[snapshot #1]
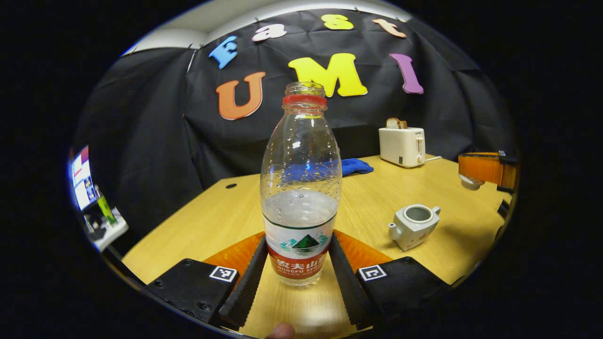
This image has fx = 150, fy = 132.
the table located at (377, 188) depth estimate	366mm
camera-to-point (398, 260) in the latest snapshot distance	67mm
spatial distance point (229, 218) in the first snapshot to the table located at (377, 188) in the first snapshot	393mm
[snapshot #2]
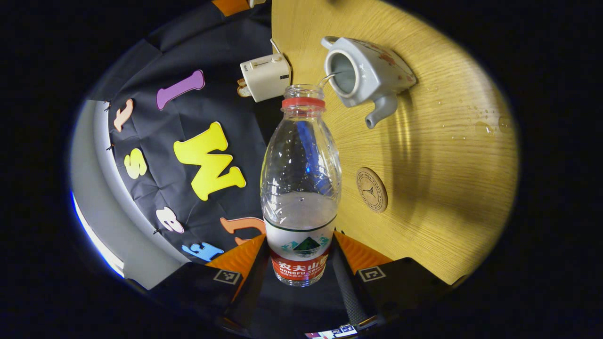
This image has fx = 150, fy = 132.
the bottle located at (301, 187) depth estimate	92mm
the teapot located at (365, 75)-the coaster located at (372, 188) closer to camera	The teapot
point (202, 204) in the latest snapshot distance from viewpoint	666mm
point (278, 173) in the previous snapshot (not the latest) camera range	93mm
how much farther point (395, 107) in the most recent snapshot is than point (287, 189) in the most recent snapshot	28mm
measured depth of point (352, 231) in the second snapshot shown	556mm
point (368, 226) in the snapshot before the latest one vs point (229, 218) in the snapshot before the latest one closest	Point (368, 226) in the snapshot before the latest one
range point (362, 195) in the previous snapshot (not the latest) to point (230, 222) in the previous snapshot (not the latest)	328mm
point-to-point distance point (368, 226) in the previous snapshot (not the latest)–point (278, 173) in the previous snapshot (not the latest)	219mm
